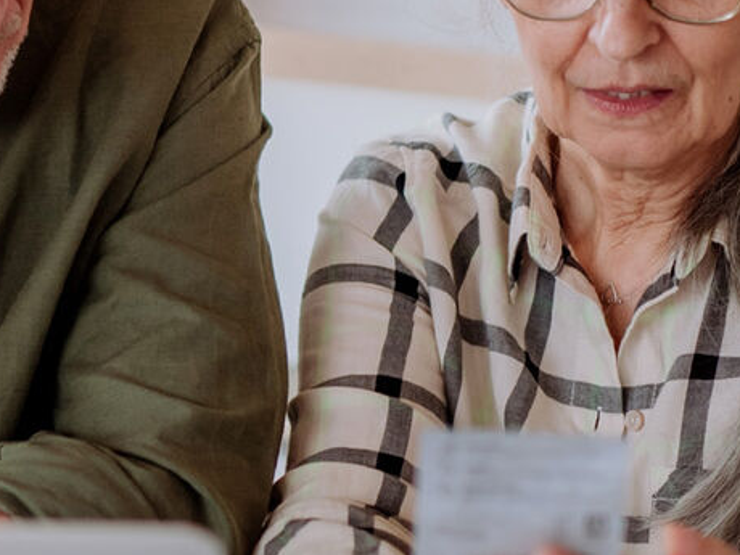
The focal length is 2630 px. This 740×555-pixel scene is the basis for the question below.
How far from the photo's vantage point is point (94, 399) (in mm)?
1401

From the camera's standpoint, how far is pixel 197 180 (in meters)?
1.47

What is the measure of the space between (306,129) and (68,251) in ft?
3.47

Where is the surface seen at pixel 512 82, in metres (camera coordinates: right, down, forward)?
(0.11, -0.15, 2.09)

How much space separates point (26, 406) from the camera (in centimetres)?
145

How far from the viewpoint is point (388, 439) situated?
4.50 feet

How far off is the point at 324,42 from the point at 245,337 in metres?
0.84

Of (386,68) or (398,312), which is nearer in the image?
(398,312)

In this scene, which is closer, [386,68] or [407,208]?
[407,208]

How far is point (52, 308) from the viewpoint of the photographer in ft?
4.69

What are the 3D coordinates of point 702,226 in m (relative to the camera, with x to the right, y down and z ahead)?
(0.18, -0.03, 1.42)

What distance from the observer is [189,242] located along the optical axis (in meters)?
1.44

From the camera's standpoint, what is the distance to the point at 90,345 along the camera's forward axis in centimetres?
143

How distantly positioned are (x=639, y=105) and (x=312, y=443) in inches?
9.8

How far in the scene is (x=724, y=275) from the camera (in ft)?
4.66

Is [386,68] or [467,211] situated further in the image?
[386,68]

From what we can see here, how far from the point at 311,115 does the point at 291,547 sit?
1.19 metres

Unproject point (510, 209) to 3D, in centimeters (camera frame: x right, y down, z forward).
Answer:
(8, -4, 148)

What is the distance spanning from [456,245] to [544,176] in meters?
0.07

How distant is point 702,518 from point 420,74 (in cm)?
89

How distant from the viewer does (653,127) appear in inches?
55.2
